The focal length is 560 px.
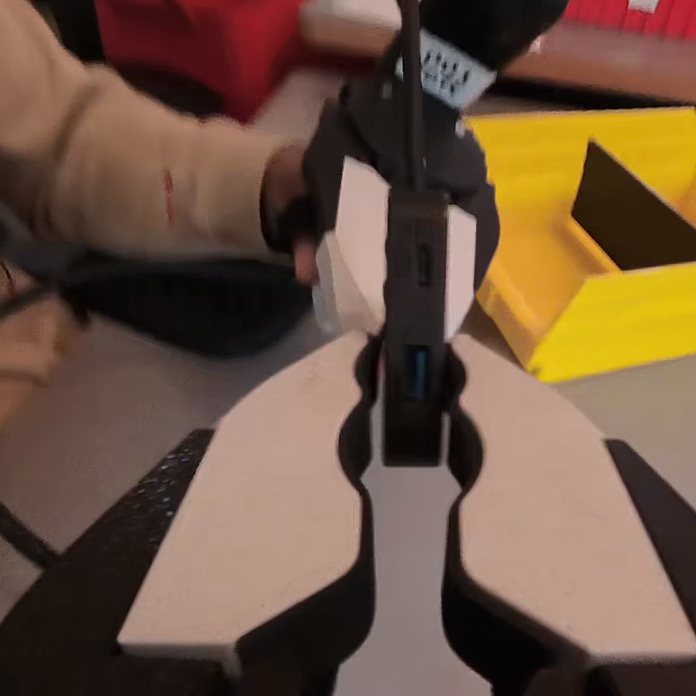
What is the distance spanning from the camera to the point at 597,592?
65 mm

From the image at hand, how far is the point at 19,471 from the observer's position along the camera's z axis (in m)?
0.33

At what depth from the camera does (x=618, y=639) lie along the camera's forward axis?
6.0cm

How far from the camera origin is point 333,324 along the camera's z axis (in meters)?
0.21

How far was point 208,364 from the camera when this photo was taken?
1.293 ft

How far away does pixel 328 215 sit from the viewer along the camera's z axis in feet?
0.72

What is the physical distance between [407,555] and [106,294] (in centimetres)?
27.4

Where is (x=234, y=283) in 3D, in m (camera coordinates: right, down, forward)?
(-0.078, -0.045, 0.428)

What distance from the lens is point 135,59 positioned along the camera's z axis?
3.035 feet

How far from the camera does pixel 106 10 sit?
889mm

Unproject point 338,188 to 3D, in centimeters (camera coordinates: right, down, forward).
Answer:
(-0.2, -6.2, 22.8)

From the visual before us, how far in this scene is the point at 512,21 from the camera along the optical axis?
8.74 inches

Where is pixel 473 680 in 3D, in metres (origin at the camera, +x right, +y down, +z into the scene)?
(0.060, 0.156, 0.250)
